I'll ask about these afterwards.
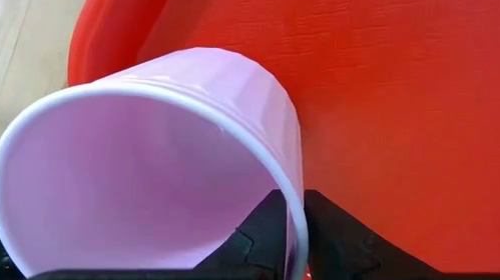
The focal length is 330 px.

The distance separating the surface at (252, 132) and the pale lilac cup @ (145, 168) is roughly 9.0 centimetres.
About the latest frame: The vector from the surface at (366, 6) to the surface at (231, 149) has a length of 9.4 centimetres.
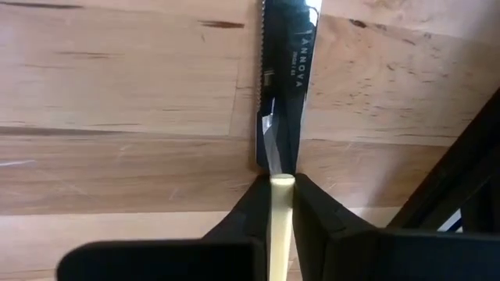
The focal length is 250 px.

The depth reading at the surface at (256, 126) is 8.9 centimetres.
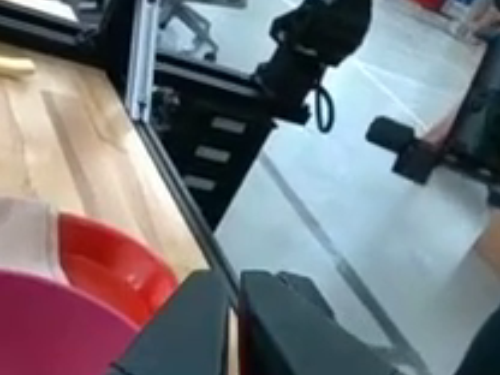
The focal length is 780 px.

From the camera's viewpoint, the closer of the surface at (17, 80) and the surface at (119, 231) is the surface at (119, 231).
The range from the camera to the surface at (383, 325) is 229.4 centimetres.
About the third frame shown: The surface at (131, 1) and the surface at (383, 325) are 166.8 centimetres apart.
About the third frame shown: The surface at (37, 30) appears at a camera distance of 81.4 centimetres.
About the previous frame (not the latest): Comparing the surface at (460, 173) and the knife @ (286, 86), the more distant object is the surface at (460, 173).
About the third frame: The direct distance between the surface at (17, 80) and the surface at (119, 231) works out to 27.0 centimetres.
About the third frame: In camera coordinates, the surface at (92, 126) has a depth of 72.7 centimetres.
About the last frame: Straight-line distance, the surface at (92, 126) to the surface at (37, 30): 16.1 centimetres.
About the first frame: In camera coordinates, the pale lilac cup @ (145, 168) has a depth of 15.6 centimetres.
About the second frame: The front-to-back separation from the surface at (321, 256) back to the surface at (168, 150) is 2.9 centimetres.
